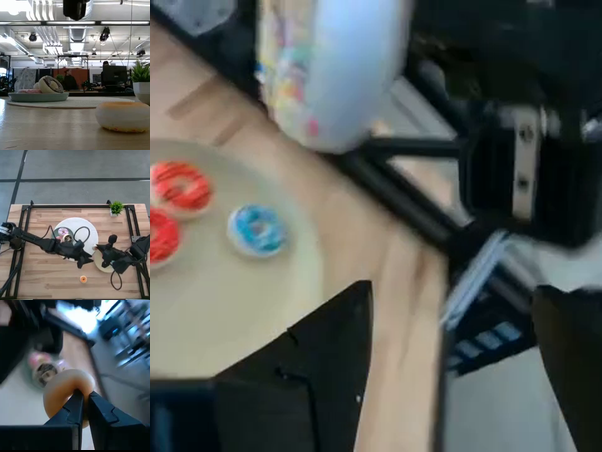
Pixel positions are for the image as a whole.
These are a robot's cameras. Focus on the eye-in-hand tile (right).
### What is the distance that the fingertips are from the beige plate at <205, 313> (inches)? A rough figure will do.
10 in

